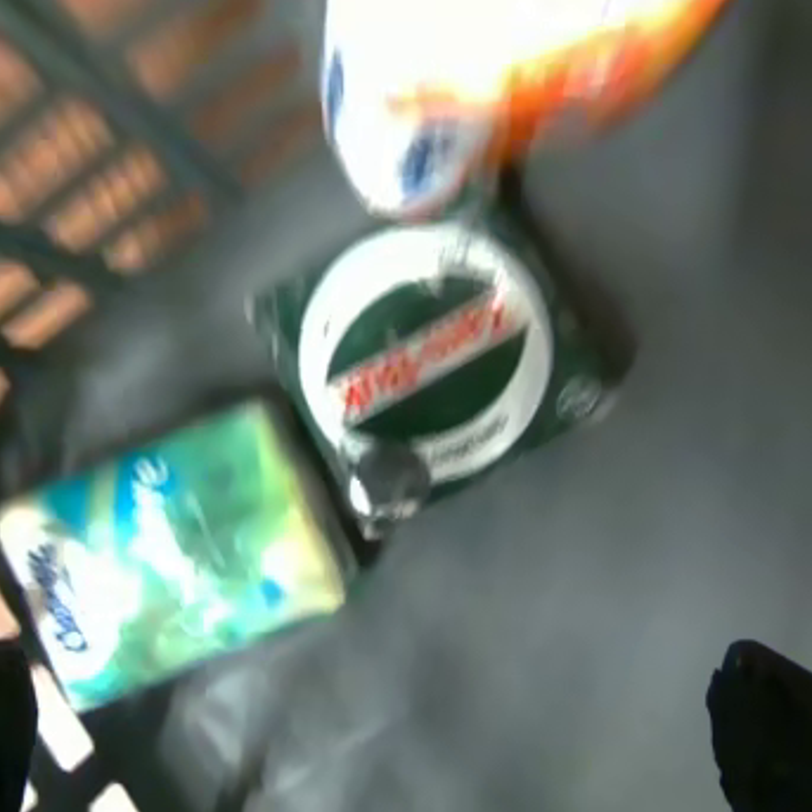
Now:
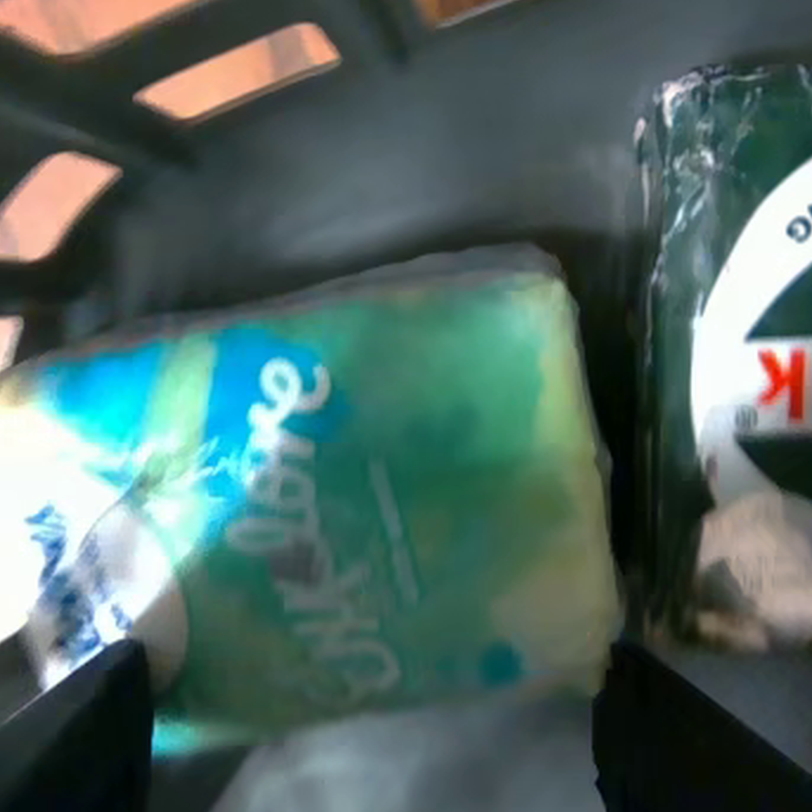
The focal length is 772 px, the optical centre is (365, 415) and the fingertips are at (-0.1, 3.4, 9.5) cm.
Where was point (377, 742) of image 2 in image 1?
[246, 659]
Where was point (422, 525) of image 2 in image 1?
[220, 525]
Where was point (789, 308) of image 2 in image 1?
[336, 364]
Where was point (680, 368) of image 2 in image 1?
[307, 407]
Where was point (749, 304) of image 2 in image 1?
[320, 369]
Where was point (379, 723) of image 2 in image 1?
[243, 651]
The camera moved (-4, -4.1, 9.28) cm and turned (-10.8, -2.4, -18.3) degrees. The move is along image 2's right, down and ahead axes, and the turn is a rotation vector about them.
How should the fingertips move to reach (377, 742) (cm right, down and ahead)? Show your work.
Same point in image 1: (246, 659)
Lens distortion: small
Without the rotation = (246, 659) rotated by (10.8, 2.4, 18.3) degrees = (237, 466)
Shift in y = 466 - 742 = -276 px
Pixels from centre = 466 - 415 = 51 px
Depth = (focal length × move down - pixels from centre × move ahead) / shift = (772 × (-4.1) - 51 × 9.28) / (-276) = (-3165.2 - 473.28) / (-276) = -3638.48 / (-276) = 13.2 cm
Right of the camera = (x - centre x) × depth / focal length = (377 - 365) × 13.2 / 772 = 0.2 cm
Down from the camera = (y - centre y) × depth / focal length = (742 - 415) × 13.2 / 772 = 5.6 cm
Offset = (right, down, depth) - fingertips = (0.2, 5.6, 13.2) - (-0.1, 3.4, 9.5) = (0.3, 2.2, 3.7) cm
Would closing now pinch that exact spot? no
